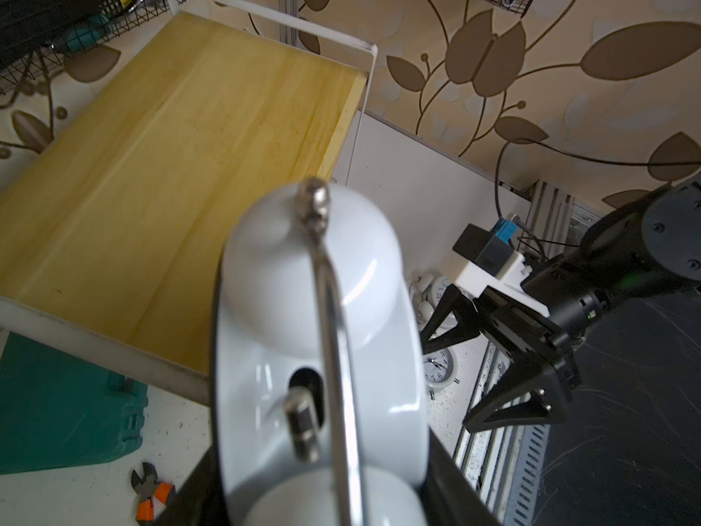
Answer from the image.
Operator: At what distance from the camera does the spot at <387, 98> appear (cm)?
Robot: The camera is 78.4 centimeters from the spot at <387, 98>.
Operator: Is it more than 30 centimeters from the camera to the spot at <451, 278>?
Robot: no
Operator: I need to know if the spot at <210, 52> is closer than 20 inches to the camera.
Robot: yes
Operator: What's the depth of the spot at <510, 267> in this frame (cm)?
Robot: I'd estimate 24.2 centimeters.
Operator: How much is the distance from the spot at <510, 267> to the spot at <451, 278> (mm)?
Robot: I get 44 millimeters.
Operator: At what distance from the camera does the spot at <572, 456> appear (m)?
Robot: Close to 0.500 meters.
